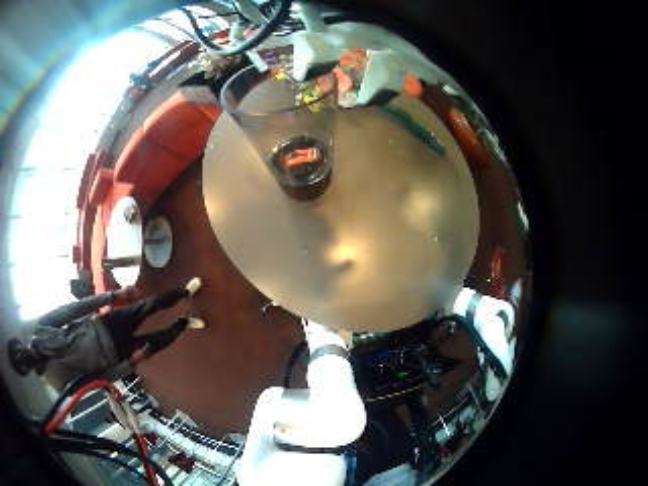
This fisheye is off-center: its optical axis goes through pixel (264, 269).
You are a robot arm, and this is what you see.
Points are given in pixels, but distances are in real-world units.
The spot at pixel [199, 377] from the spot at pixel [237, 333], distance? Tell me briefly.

Close to 1.05 m.

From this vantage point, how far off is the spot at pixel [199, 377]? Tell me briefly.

Roughly 1.62 m.

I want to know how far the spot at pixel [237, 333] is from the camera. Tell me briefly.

Depth: 1.35 m.

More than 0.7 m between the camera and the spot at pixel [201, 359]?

yep

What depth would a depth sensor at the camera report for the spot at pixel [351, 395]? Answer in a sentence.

The spot at pixel [351, 395] sits about 0.16 m away.

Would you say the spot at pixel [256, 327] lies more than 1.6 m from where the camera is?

nope

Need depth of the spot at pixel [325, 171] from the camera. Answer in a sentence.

The depth is 0.20 m.

